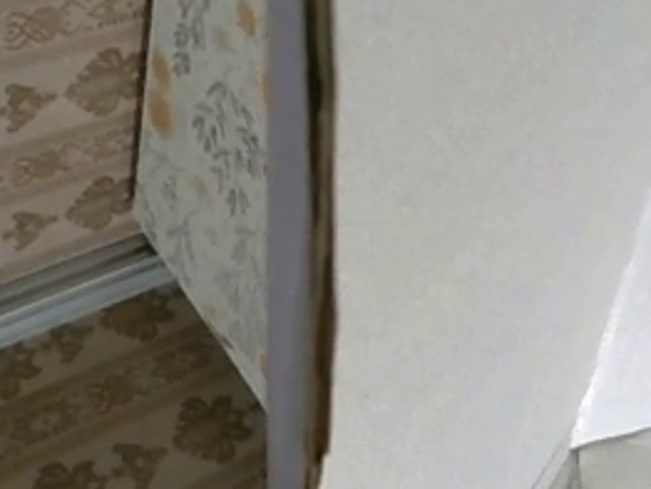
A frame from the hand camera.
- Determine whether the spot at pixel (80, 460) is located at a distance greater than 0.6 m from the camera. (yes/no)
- Yes
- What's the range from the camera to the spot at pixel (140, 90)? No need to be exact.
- Roughly 0.78 m
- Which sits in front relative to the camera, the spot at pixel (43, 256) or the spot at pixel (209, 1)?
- The spot at pixel (209, 1)
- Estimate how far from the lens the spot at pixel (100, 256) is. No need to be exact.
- Roughly 0.89 m
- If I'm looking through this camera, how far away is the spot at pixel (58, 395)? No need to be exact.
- Roughly 0.83 m
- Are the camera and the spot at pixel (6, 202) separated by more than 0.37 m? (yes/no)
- Yes
